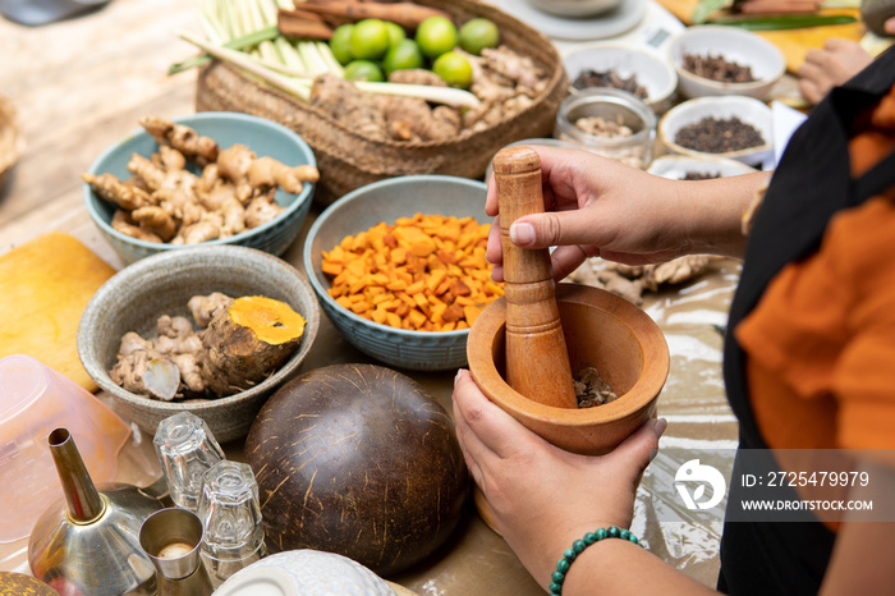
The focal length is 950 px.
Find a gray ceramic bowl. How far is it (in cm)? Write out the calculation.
Location: (170, 298)
Edge pixels: (78, 349), (313, 296)
Apparent size = √((313 - 78)² + (349 - 296)²) = 241 px
Actual size ≈ 17.0 cm
Distance = focal length × actual size / apparent size = 950 × 17.0 / 241 = 67.0 cm
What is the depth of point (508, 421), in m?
0.499
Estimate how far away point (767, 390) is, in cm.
37.5
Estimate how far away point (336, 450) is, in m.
0.555
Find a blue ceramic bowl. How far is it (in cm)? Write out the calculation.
Location: (225, 137)
Edge pixels: (85, 196), (315, 165)
Apparent size = √((315 - 85)² + (196 - 165)²) = 232 px
Actual size ≈ 19.8 cm
Distance = focal length × actual size / apparent size = 950 × 19.8 / 232 = 81.1 cm
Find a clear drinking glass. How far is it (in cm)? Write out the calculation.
Location: (230, 519)
Edge pixels: (229, 576), (230, 462)
Apparent size = √((230 - 229)² + (576 - 462)²) = 114 px
Actual size ≈ 6.4 cm
Distance = focal length × actual size / apparent size = 950 × 6.4 / 114 = 53.3 cm
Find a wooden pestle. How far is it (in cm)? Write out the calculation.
Location: (529, 290)
Edge pixels: (512, 147), (545, 403)
Apparent size = √((545 - 512)² + (403 - 147)²) = 258 px
Actual size ≈ 14.4 cm
Distance = focal length × actual size / apparent size = 950 × 14.4 / 258 = 53.0 cm
